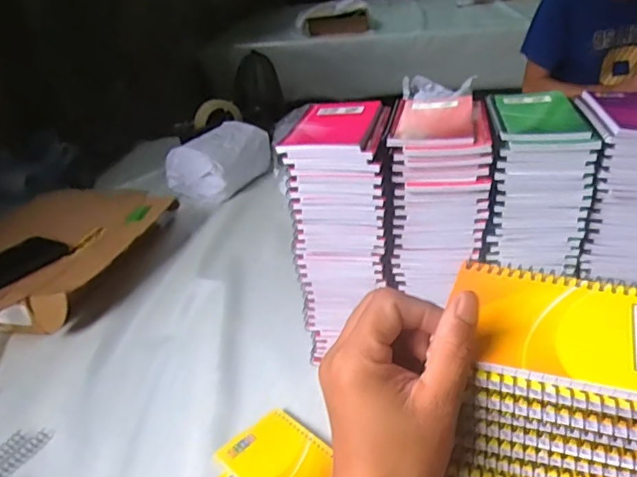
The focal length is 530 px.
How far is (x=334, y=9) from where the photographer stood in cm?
249.4

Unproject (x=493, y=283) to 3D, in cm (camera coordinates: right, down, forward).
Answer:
(10.2, 2.6, 29.6)

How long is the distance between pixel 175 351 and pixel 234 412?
0.396 ft

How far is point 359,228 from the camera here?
522 mm

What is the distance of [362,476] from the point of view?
0.241m

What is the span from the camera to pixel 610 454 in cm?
23.7

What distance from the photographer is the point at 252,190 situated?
1.054 m

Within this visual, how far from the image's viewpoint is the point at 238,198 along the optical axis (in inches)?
41.11

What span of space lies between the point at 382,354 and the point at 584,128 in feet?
1.125

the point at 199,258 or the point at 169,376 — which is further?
the point at 199,258

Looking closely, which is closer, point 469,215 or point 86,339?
point 469,215

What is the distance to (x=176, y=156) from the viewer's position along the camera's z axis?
1035 mm

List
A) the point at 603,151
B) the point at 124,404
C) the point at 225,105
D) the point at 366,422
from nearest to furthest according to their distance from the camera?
the point at 366,422 → the point at 603,151 → the point at 124,404 → the point at 225,105

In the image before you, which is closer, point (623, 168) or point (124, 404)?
point (623, 168)

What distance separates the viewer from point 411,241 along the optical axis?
20.93 inches

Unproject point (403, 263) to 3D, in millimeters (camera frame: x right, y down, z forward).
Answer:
(90, 26, 544)

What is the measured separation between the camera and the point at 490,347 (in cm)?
25.6

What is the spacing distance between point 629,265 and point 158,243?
28.44 inches

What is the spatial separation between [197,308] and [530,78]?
106.7 cm

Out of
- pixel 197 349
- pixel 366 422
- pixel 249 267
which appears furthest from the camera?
pixel 249 267

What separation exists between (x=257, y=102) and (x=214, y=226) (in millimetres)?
875

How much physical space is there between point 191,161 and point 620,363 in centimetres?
90.1

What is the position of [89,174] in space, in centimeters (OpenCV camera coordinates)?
(-45.7, -12.9, 114.0)
